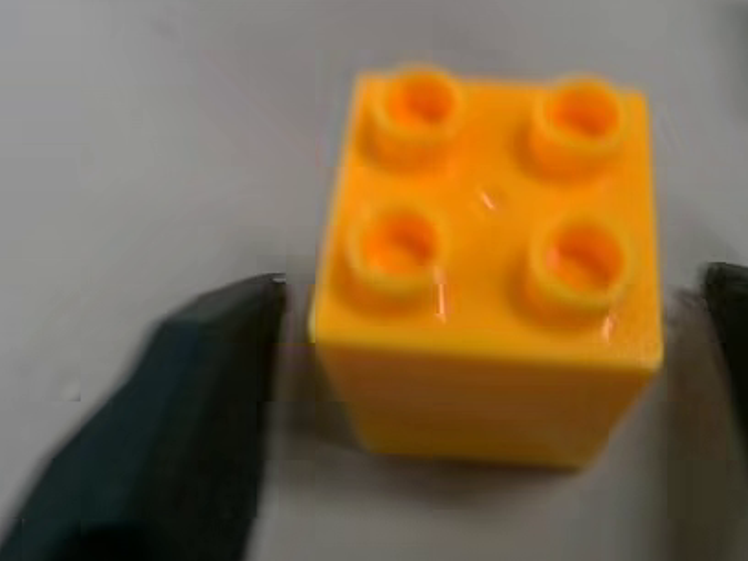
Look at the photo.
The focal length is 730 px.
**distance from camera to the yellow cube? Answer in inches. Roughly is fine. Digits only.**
3

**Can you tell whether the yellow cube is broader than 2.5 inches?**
No.

